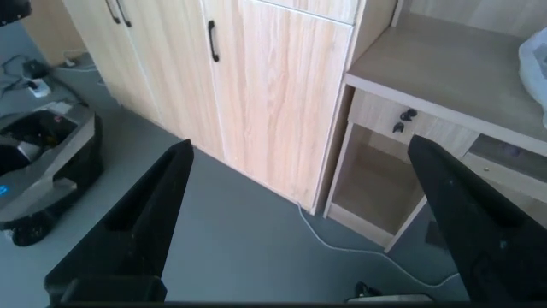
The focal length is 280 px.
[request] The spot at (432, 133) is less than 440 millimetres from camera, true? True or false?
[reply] false
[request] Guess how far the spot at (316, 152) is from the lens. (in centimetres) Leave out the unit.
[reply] 81.4
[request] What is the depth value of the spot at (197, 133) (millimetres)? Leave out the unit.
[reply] 1106
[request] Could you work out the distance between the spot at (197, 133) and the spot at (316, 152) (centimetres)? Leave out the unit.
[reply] 51.9
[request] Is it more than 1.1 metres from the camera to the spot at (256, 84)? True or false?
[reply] false
